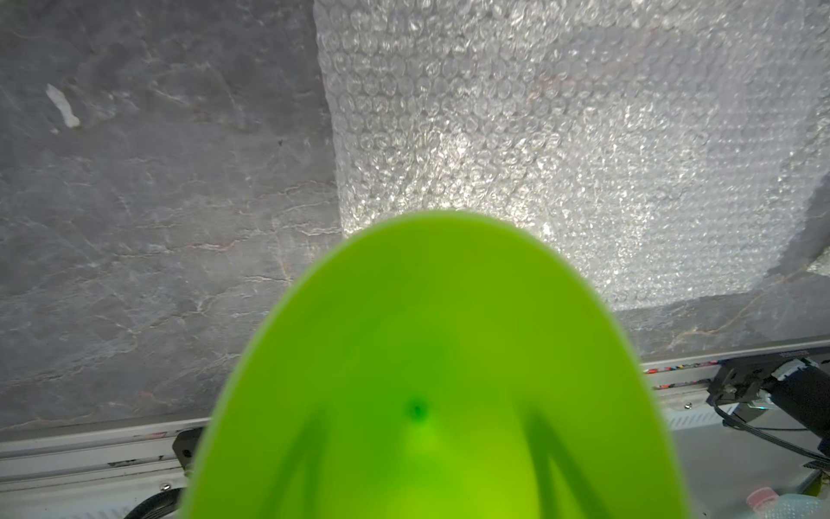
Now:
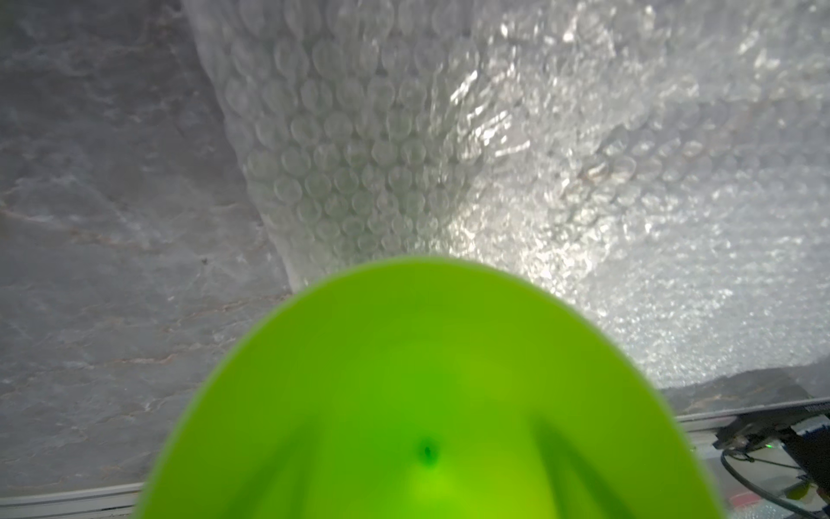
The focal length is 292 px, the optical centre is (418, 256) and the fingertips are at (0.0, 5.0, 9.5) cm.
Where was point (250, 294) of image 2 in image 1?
[308, 178]
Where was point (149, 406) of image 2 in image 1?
[201, 306]
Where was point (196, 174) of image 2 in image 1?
[289, 67]
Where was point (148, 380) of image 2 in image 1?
[208, 271]
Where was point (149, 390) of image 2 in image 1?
[206, 284]
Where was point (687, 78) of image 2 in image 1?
[590, 6]
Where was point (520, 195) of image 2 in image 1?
[496, 89]
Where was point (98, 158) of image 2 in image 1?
[229, 50]
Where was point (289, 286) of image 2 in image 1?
[337, 171]
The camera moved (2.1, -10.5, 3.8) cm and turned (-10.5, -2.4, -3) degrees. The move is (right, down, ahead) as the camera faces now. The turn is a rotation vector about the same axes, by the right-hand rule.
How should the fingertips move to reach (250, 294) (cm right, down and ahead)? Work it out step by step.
In image 1: (308, 178)
Lens distortion: small
With the camera's turn undone = (308, 178) rotated by (10.5, 2.4, 3) degrees = (320, 113)
Shift in y = 113 - 294 = -181 px
Pixels from centre = 113 - 256 = -143 px
Depth = (focal length * move down - pixels from centre * move ahead) / shift = (292 * (-10.5) - (-143) * 3.8) / (-181) = (-3066 - (-543.4)) / (-181) = -2522.6 / (-181) = 13.9 cm
Right of the camera = (x - centre x) * depth / focal length = (250 - 418) * 13.9 / 292 = -8.0 cm
Down from the camera = (y - centre y) * depth / focal length = (294 - 256) * 13.9 / 292 = 1.8 cm
From the fingertips = (right, down, depth) - fingertips = (-8.0, 1.8, 13.9) - (0.0, 5.0, 9.5) = (-8.0, -3.2, 4.4) cm
Between the fingers? no
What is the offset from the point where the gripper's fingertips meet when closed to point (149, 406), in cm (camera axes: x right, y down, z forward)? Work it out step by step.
In image 1: (201, 306)
Lens distortion: small
With the camera's turn undone = (201, 306) rotated by (10.5, 2.4, 3) degrees = (221, 241)
Shift in y = 241 - 406 = -165 px
Pixels from centre = 241 - 256 = -15 px
Depth = (focal length * move down - pixels from centre * move ahead) / shift = (292 * (-10.5) - (-15) * 3.8) / (-165) = (-3066 - (-57)) / (-165) = -3009 / (-165) = 18.2 cm
Right of the camera ~ -16.9 cm
Down from the camera ~ 8.8 cm
From the fingertips = (right, down, depth) - fingertips = (-16.9, 8.8, 18.2) - (0.0, 5.0, 9.5) = (-16.9, 3.8, 8.7) cm
Between the fingers? no
